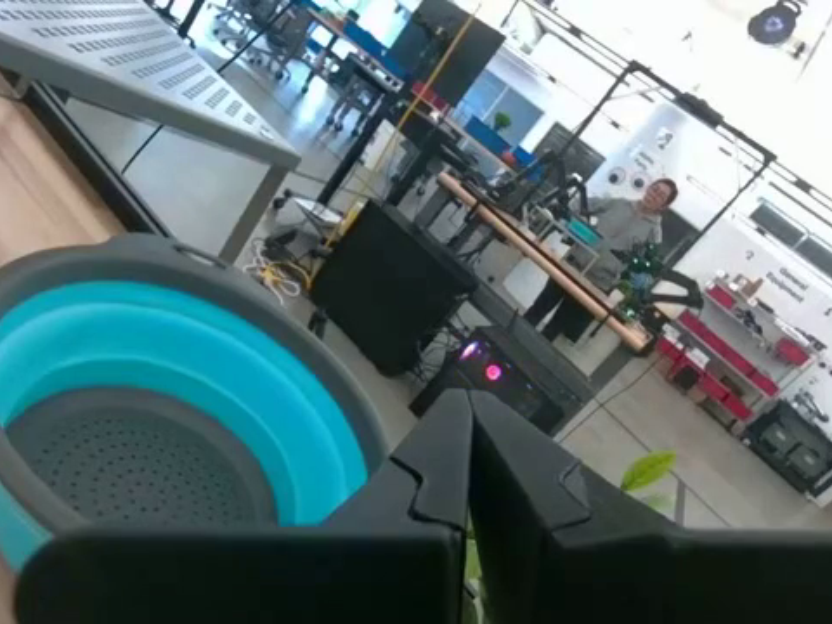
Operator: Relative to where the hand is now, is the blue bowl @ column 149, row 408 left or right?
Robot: Left, no doubt.
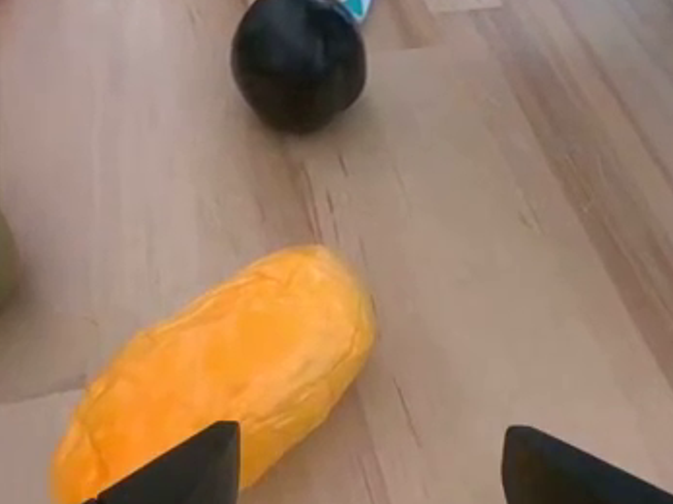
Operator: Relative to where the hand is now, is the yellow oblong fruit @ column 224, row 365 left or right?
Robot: Left, no doubt.
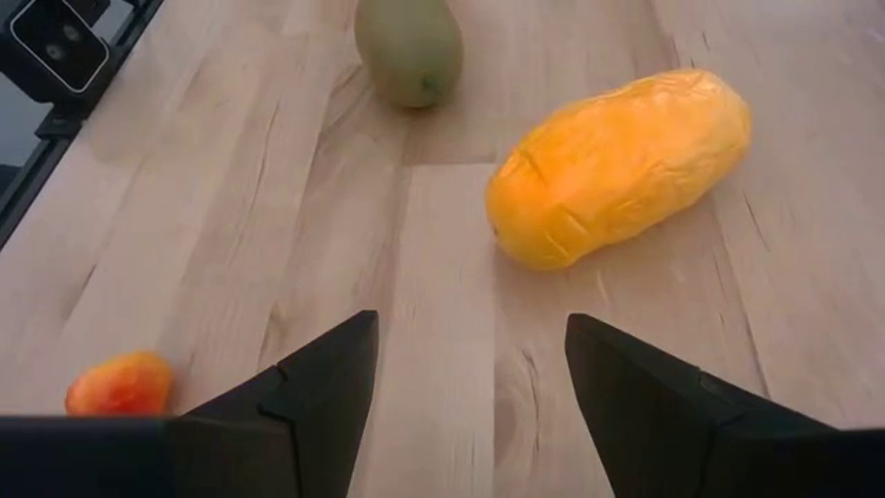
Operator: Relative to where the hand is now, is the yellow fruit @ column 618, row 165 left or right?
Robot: Right, no doubt.
